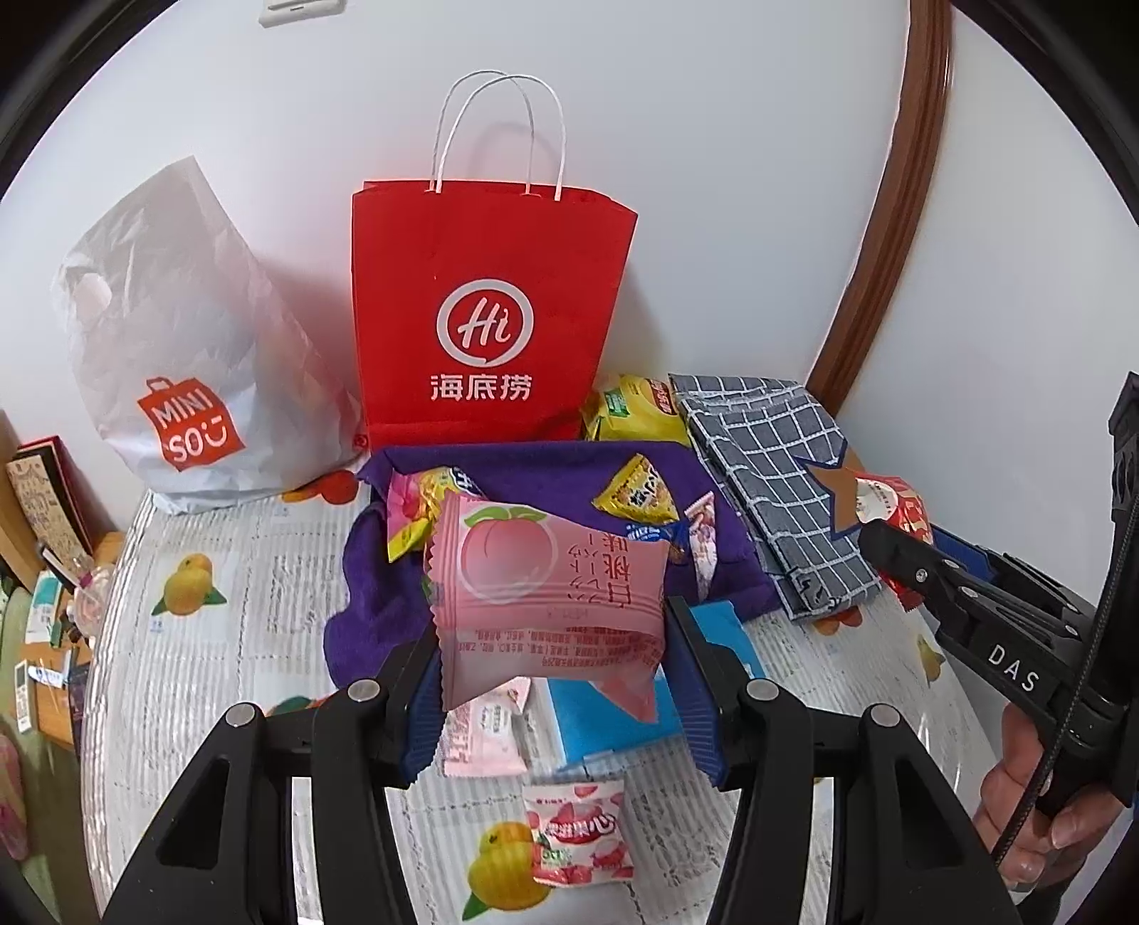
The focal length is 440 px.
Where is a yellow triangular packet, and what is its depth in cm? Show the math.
Location: (638, 495)
Endpoints: (614, 476), (662, 524)
Apparent size = sqrt((662 - 614)^2 + (524 - 476)^2) = 68 px
Actual size: about 6.5 cm
Depth = focal length * actual size / apparent size = 440 * 6.5 / 68 = 42.1 cm
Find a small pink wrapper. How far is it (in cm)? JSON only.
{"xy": [485, 733], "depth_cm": 24.9}
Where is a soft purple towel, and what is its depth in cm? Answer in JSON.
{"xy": [563, 474], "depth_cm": 44.8}
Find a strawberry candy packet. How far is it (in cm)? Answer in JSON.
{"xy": [579, 830], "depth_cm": 20.8}
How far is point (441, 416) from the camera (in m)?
0.41
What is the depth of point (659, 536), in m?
0.40
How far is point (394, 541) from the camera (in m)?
0.33
